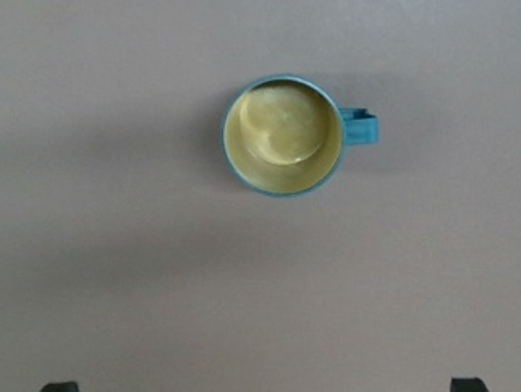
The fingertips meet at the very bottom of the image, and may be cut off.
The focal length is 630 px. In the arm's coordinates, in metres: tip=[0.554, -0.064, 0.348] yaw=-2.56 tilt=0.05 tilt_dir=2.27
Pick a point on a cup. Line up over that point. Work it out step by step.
Cup: at (288, 132)
Going straight down, the gripper lands at: (287, 163)
Gap right in the image ≈ 0.001 m
Gap up in the image ≈ 0.026 m
Image right, in the arm's axes = (cos(yaw), sin(yaw)) = (cos(-2.56), sin(-2.56)) = (-0.836, -0.549)
Image up, in the arm's axes = (-sin(yaw), cos(yaw)) = (0.549, -0.836)
Move = gap right · image right + gap up · image up = 0.001 · (-0.836, -0.549) + 0.026 · (0.549, -0.836) = (0.013, -0.022) m
Target = tip + move = (0.554, -0.064) + (0.013, -0.022) = (0.567, -0.086) m
Distance to move = √(0.013² + (-0.022)²) = 0.026 m
Lined up before moving (within 0.02 m)? 0.026 ≥ 0.02, so no
